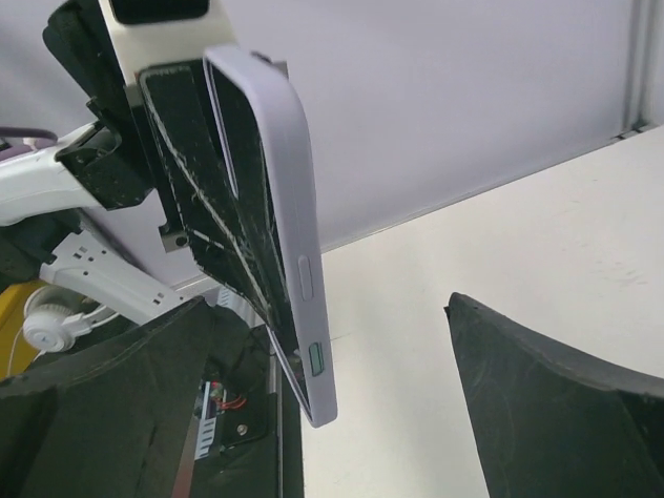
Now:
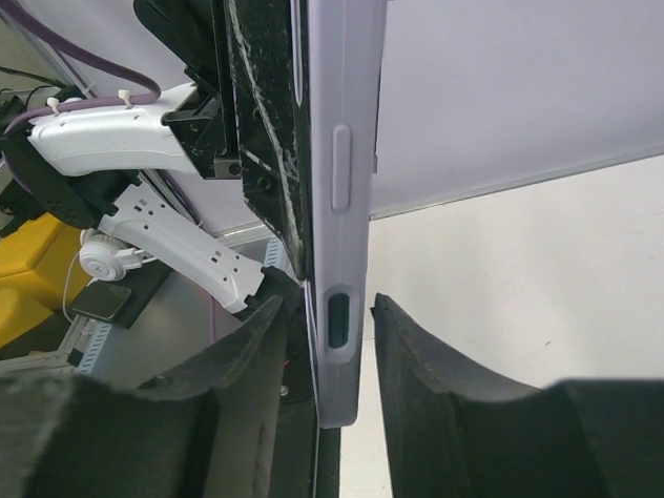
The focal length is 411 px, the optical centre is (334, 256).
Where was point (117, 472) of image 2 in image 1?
on the gripper
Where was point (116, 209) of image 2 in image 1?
[54, 257]
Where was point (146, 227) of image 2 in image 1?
[86, 273]
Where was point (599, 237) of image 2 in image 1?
[520, 239]
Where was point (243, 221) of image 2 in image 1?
[192, 275]
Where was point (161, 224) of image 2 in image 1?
[102, 270]
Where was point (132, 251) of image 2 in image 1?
[80, 316]
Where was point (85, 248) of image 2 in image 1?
[29, 319]
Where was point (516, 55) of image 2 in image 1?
[421, 90]
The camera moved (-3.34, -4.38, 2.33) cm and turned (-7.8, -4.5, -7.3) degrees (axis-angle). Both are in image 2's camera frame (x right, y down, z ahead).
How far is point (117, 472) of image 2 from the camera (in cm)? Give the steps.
In image 1: it moves with the camera, so can't triangulate
Estimated depth ≈ 4.0 cm
